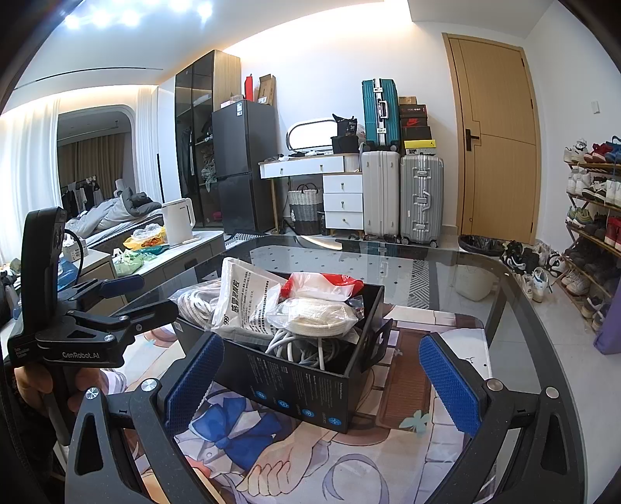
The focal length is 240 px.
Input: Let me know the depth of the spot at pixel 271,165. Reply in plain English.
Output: I'd say 2.1 m.
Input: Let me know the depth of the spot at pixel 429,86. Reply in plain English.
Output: I'd say 1.6 m.
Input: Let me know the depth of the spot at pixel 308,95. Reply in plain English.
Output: I'd say 2.0 m.
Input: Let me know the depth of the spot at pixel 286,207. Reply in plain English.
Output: I'd say 2.4 m.
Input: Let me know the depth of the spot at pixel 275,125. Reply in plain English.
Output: I'd say 2.3 m.
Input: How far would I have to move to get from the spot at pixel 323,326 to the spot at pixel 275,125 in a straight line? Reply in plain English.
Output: Straight line: 2.7 m.
